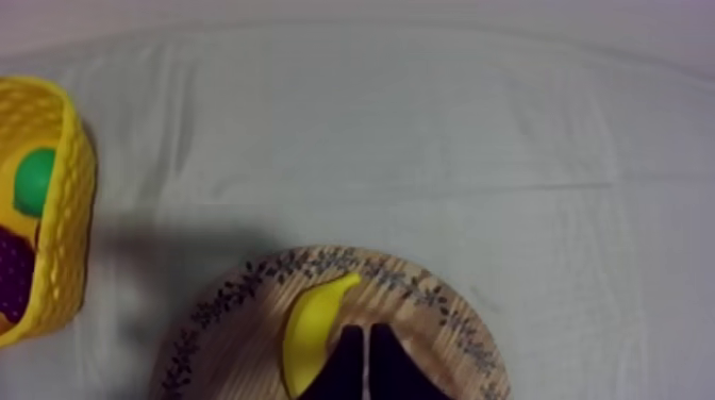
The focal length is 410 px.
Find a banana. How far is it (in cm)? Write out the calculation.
Position in the image: (313, 330)
Edge pixels: (286, 320), (329, 338)
Size in pixels = sqrt((329 - 286)^2 + (338 - 320)^2) = 47 px
Actual size: about 4.2 cm
Distance from the camera = focal length * actual size / size in pixels = 410 * 4.2 / 47 = 36.6 cm
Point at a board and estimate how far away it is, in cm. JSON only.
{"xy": [229, 346], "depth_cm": 34.9}
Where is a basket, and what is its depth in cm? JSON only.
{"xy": [69, 225], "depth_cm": 28.5}
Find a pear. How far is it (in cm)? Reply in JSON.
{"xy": [34, 181], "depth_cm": 30.1}
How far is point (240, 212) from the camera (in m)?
0.393
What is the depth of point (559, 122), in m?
0.473
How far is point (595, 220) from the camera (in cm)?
43.9
